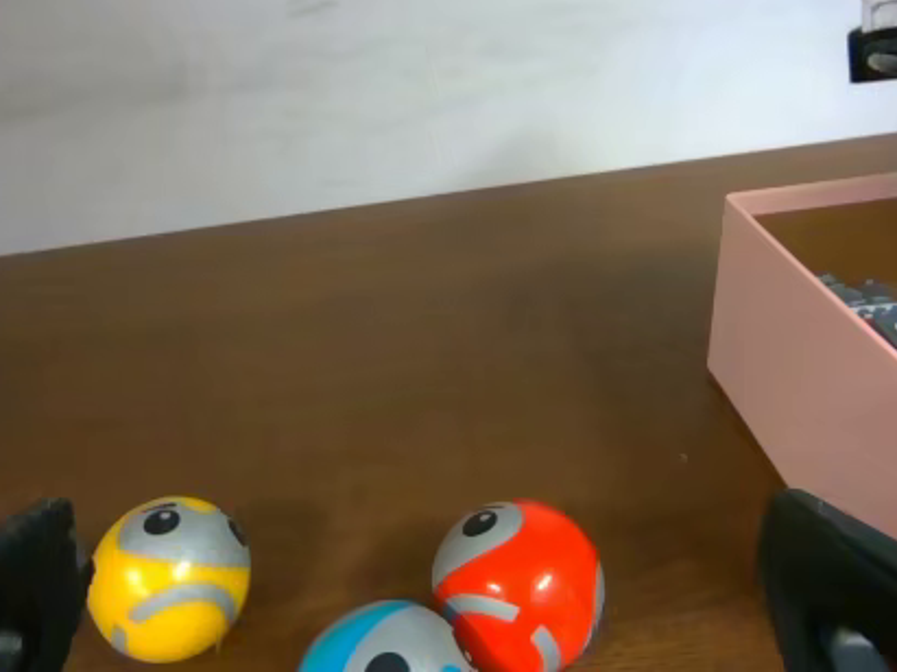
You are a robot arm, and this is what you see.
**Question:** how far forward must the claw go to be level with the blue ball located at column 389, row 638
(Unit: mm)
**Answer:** 67mm

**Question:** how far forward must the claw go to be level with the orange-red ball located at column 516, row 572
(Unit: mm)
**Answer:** 90mm

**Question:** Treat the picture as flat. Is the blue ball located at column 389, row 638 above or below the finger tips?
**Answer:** Below

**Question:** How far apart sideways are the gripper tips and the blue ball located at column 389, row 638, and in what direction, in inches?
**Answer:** Left 0.4in

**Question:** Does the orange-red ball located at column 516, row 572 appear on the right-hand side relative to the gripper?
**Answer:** Yes

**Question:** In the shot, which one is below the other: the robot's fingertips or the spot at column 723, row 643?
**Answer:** The spot at column 723, row 643

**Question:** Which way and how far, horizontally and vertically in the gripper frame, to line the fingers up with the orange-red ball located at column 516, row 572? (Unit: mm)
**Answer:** Right 28mm; down 110mm

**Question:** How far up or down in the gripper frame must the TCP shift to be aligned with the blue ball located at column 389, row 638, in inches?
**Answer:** Down 4.3in

